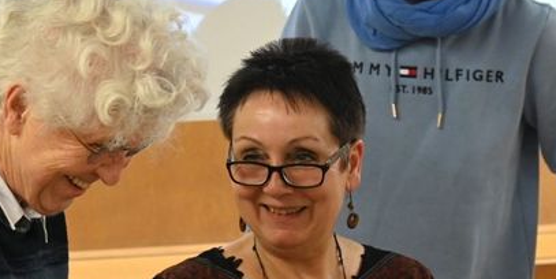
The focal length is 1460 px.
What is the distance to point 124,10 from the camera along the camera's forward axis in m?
1.52

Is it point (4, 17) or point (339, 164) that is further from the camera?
point (339, 164)

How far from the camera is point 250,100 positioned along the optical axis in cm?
216

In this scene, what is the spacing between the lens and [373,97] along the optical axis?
2567 millimetres

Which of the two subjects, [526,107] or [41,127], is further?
[526,107]

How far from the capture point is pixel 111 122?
4.83ft

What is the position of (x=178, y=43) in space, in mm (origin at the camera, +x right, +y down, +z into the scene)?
(-106, -103, 1560)

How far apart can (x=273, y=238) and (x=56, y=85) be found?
2.29 feet

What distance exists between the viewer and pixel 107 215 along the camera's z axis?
14.0ft

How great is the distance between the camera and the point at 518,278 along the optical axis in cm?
260

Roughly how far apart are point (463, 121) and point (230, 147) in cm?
54

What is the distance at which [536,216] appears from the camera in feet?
8.69

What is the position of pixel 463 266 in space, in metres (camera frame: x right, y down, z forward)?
(0.32, 0.22, 2.53)

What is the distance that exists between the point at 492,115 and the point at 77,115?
3.93 ft

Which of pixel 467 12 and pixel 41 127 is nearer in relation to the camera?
pixel 41 127

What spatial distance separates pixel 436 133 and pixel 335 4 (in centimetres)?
31

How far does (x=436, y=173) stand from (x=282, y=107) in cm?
48

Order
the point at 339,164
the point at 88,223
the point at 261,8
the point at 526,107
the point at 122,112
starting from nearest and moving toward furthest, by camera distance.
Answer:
the point at 122,112, the point at 339,164, the point at 526,107, the point at 261,8, the point at 88,223

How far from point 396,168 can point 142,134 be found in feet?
3.54

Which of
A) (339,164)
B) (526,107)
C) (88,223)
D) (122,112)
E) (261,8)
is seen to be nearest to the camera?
(122,112)

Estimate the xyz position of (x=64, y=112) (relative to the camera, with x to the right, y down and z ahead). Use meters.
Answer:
(-0.22, -0.03, 1.48)

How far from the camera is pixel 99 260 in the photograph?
13.7 ft

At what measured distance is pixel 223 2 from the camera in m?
3.58
